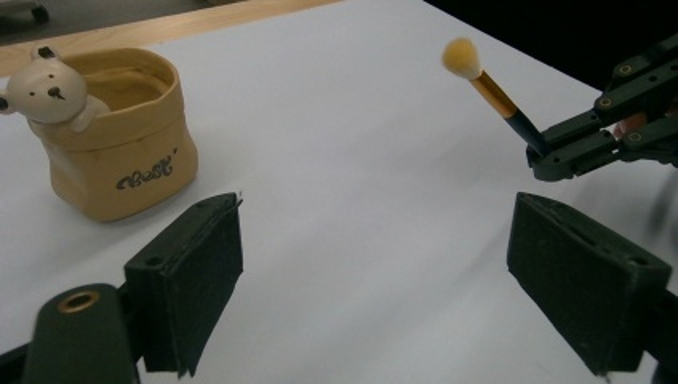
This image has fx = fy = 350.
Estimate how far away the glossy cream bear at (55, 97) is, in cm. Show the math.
Actual span ~ 3.0 cm
Edges: (31, 124), (78, 73)
Span in pixels = sqrt((78 - 31)**2 + (124 - 73)**2) = 69 px
Depth = focal length * actual span / span in pixels = 350 * 3.0 / 69 = 15.2 cm
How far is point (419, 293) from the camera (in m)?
0.217
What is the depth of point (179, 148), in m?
0.217
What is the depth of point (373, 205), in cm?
25.8
